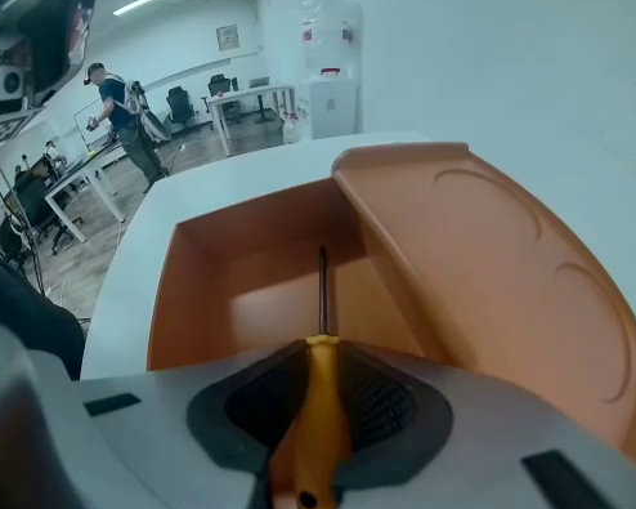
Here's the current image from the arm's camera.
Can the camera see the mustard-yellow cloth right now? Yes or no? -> no
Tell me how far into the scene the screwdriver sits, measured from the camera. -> 9.0 centimetres
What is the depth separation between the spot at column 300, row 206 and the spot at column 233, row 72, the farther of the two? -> 301.6 centimetres
